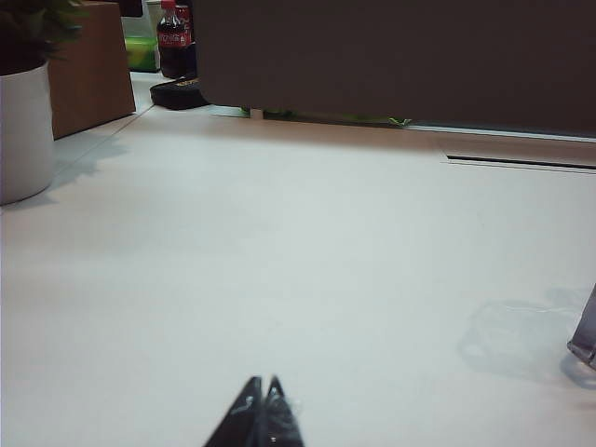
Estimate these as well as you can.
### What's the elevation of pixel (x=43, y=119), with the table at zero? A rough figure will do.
3 inches.

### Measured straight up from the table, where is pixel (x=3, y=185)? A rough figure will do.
1 inch.

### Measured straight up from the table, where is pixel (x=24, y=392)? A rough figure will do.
0 inches.

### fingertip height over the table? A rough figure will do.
6 inches.

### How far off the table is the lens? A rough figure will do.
9 inches.

